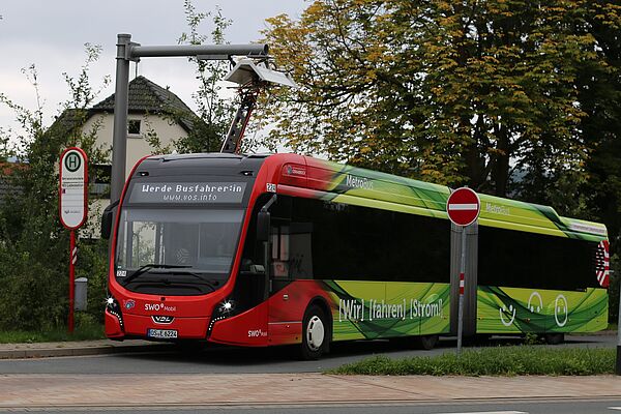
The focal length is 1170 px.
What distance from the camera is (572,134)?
3816 cm

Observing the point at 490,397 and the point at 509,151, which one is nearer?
the point at 490,397

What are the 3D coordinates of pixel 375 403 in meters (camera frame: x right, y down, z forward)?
(0.72, 2.18, 12.92)

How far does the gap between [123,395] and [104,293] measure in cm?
922

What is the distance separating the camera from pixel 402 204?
2219cm

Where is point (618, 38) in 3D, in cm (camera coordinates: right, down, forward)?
(1043, -570, 3947)

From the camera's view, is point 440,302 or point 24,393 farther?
point 440,302

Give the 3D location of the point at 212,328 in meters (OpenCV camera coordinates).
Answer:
(-1.43, 1.78, 17.06)

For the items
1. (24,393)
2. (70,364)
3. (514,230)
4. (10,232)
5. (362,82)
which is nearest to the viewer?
(24,393)

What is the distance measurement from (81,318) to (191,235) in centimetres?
419

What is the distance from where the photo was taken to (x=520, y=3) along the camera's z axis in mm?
35344

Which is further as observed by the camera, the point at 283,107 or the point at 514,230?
the point at 283,107

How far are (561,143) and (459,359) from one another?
68.9ft

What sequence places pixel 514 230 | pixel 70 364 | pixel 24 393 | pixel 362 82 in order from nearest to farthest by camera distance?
pixel 24 393
pixel 70 364
pixel 514 230
pixel 362 82

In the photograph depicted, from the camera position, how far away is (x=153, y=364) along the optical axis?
1700 cm

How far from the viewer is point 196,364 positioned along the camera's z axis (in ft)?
57.5

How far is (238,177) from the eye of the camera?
58.7 ft

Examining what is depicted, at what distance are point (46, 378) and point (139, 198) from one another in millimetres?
4783

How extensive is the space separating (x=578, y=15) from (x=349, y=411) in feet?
90.5

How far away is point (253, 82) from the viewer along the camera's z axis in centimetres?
2498

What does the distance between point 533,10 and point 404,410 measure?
26.1m

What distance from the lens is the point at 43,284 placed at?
64.2 ft

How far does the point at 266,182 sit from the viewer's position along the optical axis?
17812 millimetres
